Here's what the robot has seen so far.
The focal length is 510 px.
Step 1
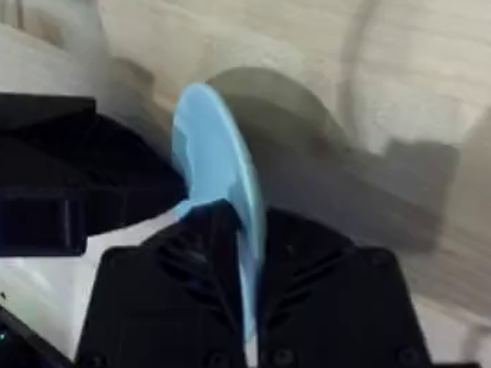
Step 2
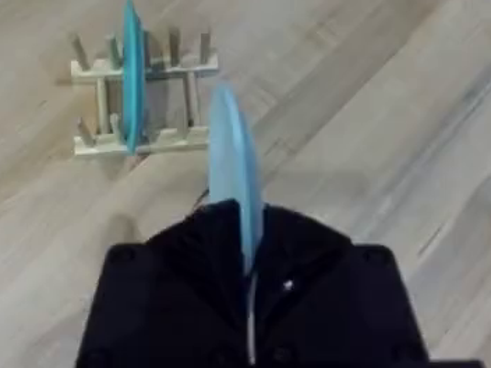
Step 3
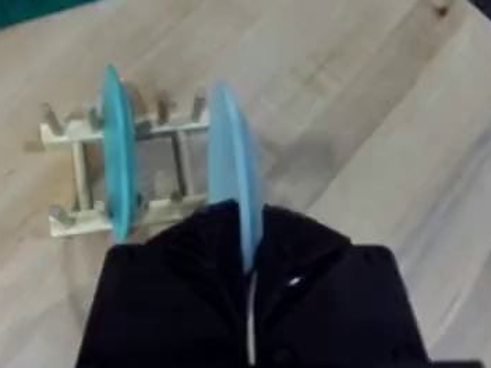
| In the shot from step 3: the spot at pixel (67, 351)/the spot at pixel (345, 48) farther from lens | The spot at pixel (345, 48). |
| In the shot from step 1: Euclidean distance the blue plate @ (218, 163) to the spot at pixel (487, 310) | 0.123 m. |
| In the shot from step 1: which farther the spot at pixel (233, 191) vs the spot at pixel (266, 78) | The spot at pixel (266, 78). |
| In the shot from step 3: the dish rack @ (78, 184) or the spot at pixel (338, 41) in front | The dish rack @ (78, 184). |
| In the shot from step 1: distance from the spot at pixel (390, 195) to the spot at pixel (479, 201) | 0.034 m. |
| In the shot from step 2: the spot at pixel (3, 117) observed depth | 0.431 m. |
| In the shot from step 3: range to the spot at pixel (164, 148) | 0.401 m. |
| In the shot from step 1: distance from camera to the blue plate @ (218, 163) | 0.207 m. |
